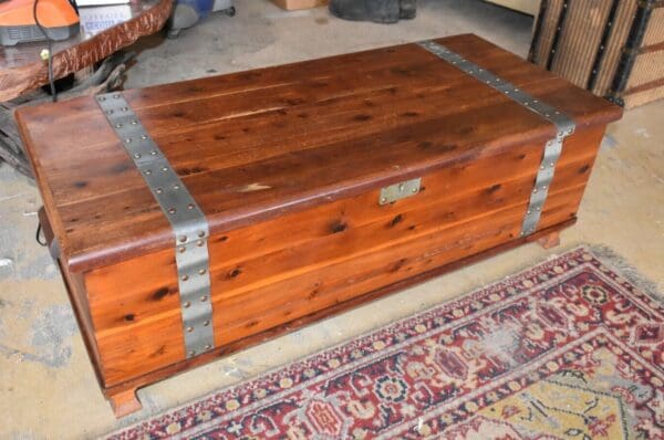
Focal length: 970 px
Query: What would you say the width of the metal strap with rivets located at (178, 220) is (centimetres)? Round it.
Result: Probably around 5 centimetres.
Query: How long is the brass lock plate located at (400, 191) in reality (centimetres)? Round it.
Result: Looks like 8 centimetres.
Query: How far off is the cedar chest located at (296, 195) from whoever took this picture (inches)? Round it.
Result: I'd say 66 inches.
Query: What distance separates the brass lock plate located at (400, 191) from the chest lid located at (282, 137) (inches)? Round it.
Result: ~10 inches
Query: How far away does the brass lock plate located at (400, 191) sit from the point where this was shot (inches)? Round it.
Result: That's 71 inches.
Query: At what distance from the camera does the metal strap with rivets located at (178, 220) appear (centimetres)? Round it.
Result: I'd estimate 160 centimetres.
